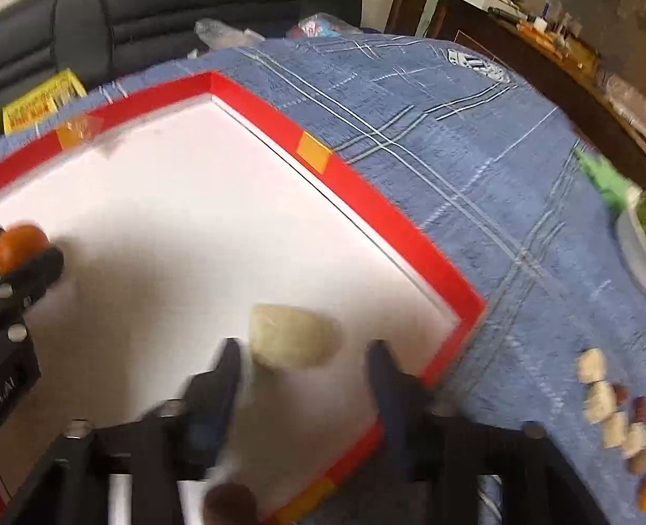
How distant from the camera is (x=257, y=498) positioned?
4.13 inches

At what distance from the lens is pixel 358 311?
0.161 m

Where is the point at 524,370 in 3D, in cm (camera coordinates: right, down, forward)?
(12.5, 6.5, 16.3)

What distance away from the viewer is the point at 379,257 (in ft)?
0.592

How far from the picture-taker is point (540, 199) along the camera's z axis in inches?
10.29

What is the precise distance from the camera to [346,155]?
0.230m

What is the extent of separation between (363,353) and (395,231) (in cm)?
6.9

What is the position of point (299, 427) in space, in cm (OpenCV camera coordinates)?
(-0.9, 7.0, 12.5)

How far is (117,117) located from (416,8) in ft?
4.353

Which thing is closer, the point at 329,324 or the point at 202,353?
the point at 202,353

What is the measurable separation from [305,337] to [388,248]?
0.263 ft

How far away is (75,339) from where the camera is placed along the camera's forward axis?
0.387ft

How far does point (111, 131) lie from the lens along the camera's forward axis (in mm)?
186

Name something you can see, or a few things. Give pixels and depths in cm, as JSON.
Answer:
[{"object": "brown ball", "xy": [229, 509], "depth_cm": 8.6}, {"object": "pale round fruit", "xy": [292, 335], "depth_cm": 12.5}, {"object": "blue checked cloth", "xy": [492, 148], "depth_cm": 28.8}]

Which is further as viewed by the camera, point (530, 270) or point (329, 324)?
point (530, 270)

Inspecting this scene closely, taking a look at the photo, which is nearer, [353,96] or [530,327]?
[530,327]

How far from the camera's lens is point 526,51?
58.6cm

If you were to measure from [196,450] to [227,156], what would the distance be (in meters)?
0.180
